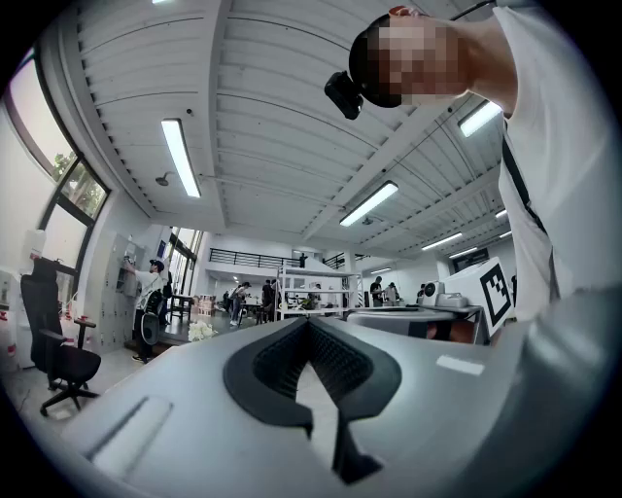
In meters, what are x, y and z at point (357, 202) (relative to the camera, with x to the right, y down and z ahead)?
(0.901, -0.831, 2.589)

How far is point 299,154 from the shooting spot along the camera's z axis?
1.665 metres

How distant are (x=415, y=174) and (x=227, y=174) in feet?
9.318

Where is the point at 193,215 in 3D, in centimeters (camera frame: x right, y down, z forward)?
(-260.8, -73.5, 282.7)

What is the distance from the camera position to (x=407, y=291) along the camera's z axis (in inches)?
208.26

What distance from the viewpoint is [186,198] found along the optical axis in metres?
2.308

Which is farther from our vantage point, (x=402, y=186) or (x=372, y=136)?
(x=402, y=186)

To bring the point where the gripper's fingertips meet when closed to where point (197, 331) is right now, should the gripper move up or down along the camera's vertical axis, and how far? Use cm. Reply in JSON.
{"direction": "down", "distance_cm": 34.9}

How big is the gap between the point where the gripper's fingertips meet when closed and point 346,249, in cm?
430.9

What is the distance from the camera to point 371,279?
5.764 metres

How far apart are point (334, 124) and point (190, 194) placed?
2056 millimetres

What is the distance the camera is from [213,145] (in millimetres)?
1312

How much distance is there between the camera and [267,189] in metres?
2.171

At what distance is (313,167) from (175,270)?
19.361 ft

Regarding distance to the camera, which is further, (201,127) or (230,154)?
(230,154)

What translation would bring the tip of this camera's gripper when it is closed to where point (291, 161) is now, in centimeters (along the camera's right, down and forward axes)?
(-23.7, -118.6, 166.9)

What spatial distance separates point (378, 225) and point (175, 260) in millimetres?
6701

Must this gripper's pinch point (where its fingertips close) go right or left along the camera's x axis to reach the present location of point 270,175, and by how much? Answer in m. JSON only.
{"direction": "left", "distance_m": 0.560}

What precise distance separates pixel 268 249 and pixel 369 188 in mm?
4887

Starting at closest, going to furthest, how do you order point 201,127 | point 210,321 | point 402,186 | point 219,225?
point 201,127 < point 402,186 < point 219,225 < point 210,321

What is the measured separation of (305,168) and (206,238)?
634.8 cm

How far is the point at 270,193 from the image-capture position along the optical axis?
93.18 inches

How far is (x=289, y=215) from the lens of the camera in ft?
9.960

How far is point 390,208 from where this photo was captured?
273.0 centimetres

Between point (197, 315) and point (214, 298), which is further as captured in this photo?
point (214, 298)

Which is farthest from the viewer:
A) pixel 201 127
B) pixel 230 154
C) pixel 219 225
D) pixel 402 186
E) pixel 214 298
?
pixel 214 298

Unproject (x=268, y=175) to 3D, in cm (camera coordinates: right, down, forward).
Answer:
(-58.1, -105.7, 199.5)
